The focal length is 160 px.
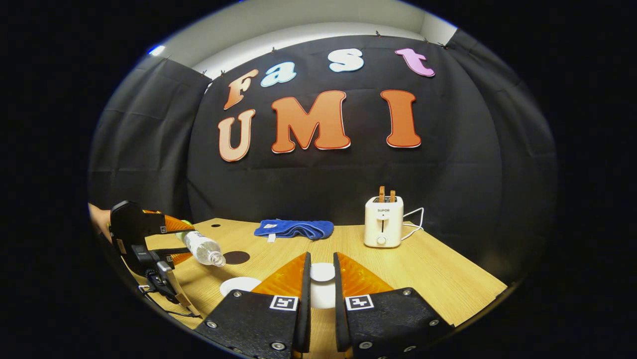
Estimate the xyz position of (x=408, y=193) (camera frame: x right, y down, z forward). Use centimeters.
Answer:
(35.9, 4.5, 56.7)

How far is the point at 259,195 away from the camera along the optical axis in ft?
2.477

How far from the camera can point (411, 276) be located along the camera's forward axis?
0.248m

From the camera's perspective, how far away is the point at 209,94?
2.839ft

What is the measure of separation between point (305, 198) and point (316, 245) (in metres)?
0.257

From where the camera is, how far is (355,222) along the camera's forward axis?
66.1 cm

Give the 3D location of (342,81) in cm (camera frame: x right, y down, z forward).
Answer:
(10.4, -53.2, 58.7)

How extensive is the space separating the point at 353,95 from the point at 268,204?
697 mm

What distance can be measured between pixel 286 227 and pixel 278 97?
718mm

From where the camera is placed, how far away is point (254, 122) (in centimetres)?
73.0

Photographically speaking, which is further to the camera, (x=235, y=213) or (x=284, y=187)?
(x=235, y=213)

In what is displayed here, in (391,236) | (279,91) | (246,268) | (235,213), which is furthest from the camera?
(235,213)

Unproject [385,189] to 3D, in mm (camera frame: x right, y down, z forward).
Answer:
(266, 29, 598)

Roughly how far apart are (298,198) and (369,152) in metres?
0.377

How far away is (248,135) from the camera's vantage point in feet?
2.425

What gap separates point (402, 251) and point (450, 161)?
0.439 metres

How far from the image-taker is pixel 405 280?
0.786ft

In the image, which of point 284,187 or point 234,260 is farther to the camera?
point 284,187

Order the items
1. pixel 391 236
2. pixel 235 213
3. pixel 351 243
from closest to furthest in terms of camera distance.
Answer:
1. pixel 391 236
2. pixel 351 243
3. pixel 235 213

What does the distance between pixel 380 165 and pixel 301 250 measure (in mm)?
457

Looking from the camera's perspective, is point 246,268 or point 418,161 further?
point 418,161

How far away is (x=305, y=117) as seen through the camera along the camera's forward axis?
0.655m

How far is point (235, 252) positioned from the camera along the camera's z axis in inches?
17.16
